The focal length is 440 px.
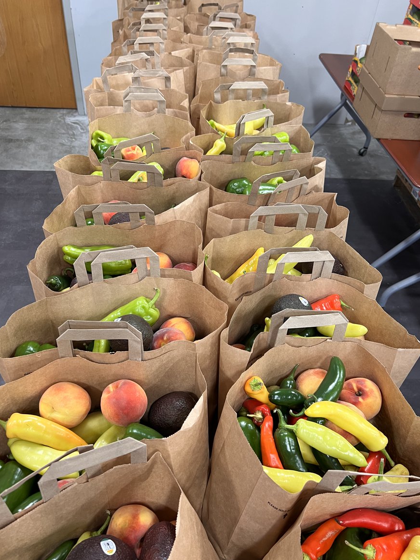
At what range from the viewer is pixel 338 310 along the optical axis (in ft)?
3.60

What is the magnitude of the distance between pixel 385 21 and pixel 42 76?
3127 millimetres

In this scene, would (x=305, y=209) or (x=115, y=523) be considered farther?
(x=305, y=209)

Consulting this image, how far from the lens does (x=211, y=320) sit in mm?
1082

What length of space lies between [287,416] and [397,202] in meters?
2.85

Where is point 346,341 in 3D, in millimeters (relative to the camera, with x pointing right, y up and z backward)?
(304, -136, -970)

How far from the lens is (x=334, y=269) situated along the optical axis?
1.25m

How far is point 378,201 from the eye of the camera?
3.33 metres

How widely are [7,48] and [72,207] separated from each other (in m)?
3.42

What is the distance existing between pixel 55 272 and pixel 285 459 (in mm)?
814

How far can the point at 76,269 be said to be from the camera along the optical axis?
1.01 metres

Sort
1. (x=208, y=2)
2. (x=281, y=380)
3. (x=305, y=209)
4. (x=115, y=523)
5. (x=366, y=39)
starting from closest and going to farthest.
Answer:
1. (x=115, y=523)
2. (x=281, y=380)
3. (x=305, y=209)
4. (x=208, y=2)
5. (x=366, y=39)

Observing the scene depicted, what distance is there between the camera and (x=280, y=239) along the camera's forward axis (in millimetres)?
1290

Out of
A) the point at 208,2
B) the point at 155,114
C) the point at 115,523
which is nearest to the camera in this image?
the point at 115,523

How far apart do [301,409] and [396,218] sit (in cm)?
261

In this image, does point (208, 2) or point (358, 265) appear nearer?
point (358, 265)

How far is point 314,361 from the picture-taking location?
3.26 ft

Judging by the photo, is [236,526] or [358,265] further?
[358,265]

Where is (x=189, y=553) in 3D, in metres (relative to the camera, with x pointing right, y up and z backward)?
(-0.03, -0.44, -0.69)

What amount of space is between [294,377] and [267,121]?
1.09m

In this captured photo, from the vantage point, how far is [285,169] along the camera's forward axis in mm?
1549

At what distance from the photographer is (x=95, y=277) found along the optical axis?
1.05 metres

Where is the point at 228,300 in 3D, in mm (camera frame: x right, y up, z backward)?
(46, -51, -1112)
